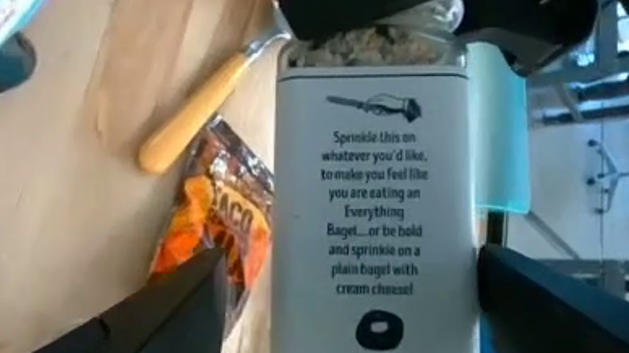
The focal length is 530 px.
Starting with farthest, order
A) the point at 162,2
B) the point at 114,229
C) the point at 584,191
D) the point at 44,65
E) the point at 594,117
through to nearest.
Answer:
the point at 584,191 > the point at 594,117 > the point at 162,2 > the point at 114,229 > the point at 44,65

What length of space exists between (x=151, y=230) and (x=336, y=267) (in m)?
0.193

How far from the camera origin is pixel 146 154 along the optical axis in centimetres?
27.0

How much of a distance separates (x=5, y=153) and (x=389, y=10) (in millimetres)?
187

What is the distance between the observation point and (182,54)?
29.9 centimetres

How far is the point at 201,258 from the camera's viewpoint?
99 millimetres

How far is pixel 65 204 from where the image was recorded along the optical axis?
0.241 meters

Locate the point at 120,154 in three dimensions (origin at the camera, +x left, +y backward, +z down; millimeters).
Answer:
(97, -264, -11)

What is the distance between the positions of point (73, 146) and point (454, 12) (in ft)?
0.631

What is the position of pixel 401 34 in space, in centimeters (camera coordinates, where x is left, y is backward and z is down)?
(-1.8, -11.2, -3.0)

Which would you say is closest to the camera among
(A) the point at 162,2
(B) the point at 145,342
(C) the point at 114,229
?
(B) the point at 145,342

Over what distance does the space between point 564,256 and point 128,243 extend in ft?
12.934

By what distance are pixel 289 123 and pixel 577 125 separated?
4505 millimetres

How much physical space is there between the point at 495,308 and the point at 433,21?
6.1 centimetres

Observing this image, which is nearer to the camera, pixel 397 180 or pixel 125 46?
pixel 397 180

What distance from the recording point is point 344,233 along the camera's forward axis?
10.6 cm

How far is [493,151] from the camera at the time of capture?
57.5cm

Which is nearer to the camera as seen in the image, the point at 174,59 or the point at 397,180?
the point at 397,180

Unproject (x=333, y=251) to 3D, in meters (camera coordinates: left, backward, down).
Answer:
(-0.004, -0.105, 0.015)

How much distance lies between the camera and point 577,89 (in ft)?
11.661

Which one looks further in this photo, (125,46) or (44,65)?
(125,46)

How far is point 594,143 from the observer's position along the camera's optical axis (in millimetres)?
4412

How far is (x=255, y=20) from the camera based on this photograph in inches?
13.66
